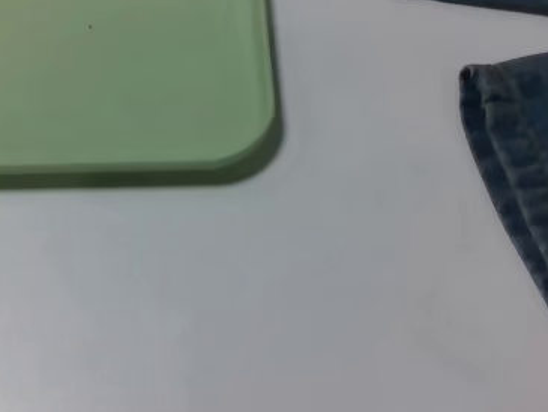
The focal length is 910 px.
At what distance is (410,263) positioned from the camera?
0.36 metres

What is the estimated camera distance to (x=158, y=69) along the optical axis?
385 mm

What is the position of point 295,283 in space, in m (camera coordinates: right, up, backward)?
(0.008, -0.029, -0.347)

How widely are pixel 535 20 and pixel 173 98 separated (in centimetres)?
17.1

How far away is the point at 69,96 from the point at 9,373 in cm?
11.9

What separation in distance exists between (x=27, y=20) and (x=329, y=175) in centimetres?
15.0

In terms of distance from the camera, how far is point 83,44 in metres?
0.39

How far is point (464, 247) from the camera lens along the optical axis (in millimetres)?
362

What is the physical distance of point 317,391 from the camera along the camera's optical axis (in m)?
0.33

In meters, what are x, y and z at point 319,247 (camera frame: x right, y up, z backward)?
(0.017, -0.016, -0.356)

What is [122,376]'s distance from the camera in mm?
323

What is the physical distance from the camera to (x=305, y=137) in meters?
0.38

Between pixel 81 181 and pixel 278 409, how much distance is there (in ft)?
0.39

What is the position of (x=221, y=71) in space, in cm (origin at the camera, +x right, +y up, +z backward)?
(-2.2, 5.7, -38.7)

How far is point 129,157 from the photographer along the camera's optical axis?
0.36 m

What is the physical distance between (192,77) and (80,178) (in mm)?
65

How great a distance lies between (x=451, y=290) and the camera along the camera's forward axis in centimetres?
35.2

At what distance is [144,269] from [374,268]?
88 mm
